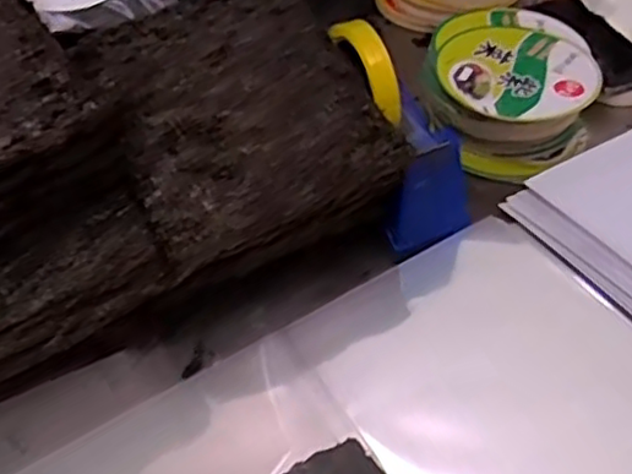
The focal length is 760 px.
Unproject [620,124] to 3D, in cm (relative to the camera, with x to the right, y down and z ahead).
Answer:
(31.3, -11.5, 74.5)

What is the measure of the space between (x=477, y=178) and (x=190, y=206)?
0.283 metres

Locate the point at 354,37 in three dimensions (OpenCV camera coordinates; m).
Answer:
(0.033, -0.157, 0.598)

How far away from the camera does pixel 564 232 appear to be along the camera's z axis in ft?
1.960

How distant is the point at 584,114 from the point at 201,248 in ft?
1.529

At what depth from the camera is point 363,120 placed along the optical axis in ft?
1.791

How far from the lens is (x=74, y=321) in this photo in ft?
1.650

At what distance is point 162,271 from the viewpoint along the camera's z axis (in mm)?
504

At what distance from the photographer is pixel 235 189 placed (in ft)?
1.699

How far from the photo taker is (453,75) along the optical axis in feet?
2.050

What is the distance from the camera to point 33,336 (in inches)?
19.37

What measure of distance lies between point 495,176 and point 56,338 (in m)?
0.382

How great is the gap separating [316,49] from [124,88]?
140 millimetres

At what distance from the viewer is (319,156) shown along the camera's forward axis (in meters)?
0.534

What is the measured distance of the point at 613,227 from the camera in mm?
731

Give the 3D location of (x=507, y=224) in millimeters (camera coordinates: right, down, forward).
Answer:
(161, -10, 620)
